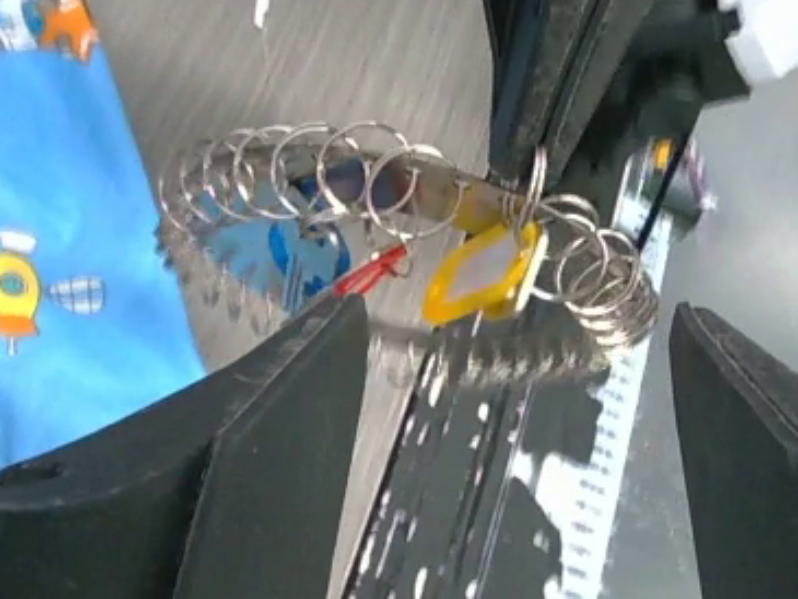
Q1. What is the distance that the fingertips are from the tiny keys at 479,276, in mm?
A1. 52 mm.

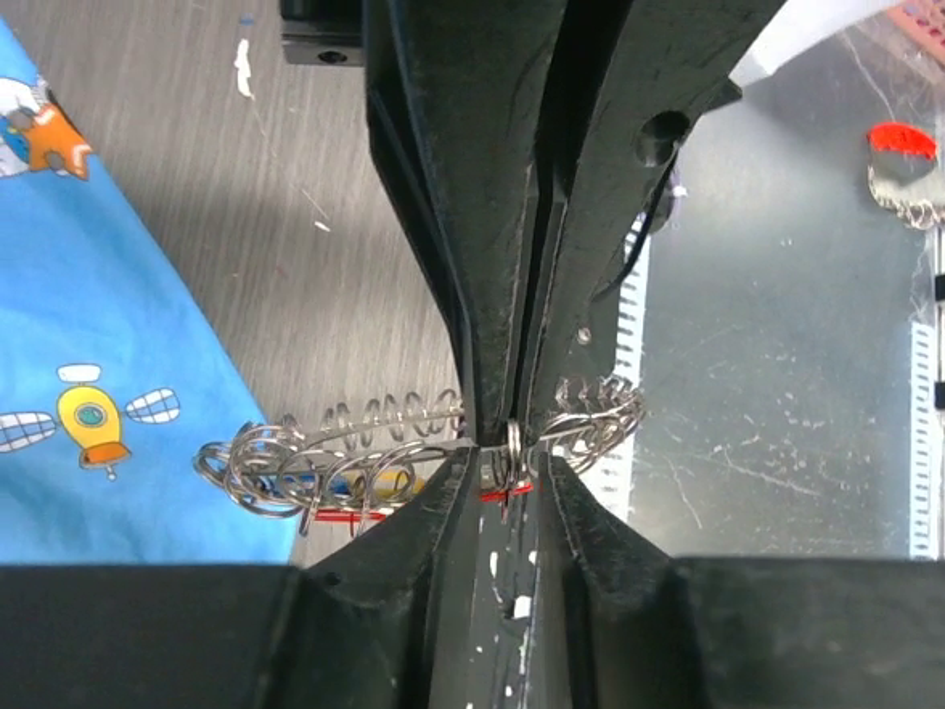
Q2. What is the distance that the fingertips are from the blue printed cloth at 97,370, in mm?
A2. 226 mm.

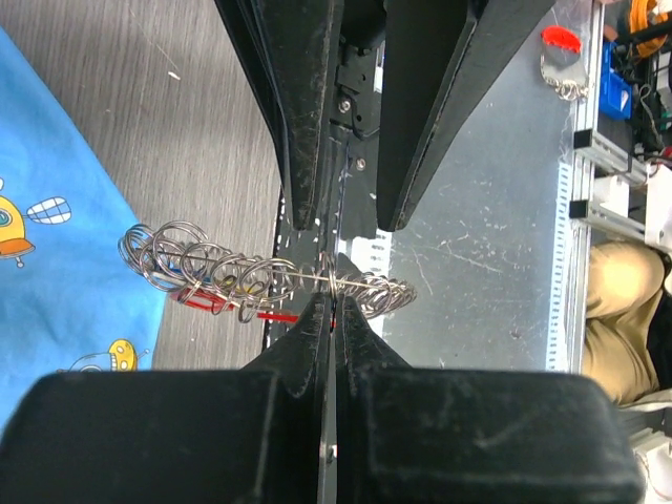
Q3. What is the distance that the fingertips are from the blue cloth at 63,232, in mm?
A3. 193 mm.

